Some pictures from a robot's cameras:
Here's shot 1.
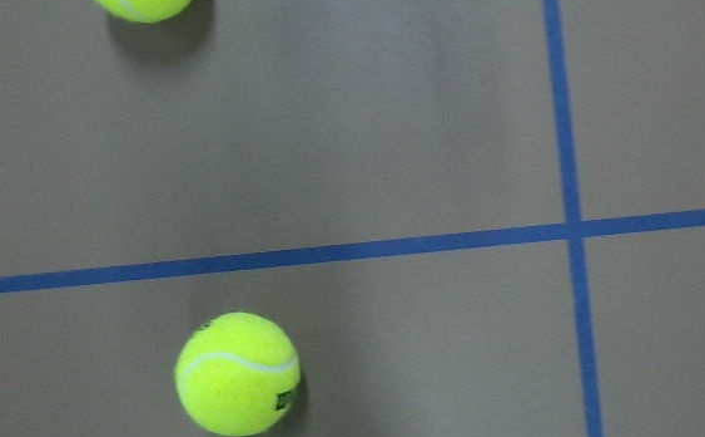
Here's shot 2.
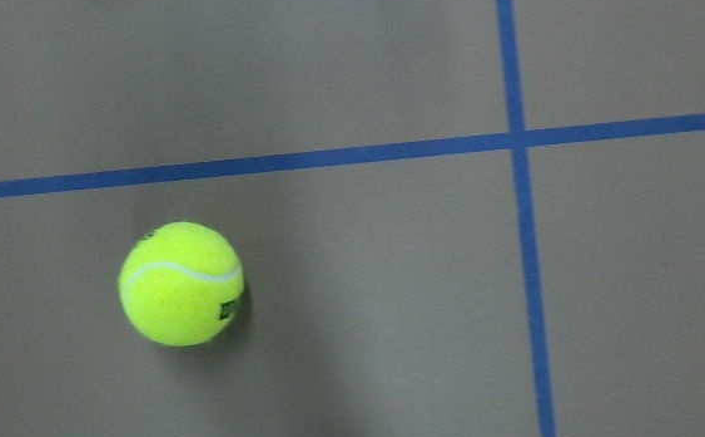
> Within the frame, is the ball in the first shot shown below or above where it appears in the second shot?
below
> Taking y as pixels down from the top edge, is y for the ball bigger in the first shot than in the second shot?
yes
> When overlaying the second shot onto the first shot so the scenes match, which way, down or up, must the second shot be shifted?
down
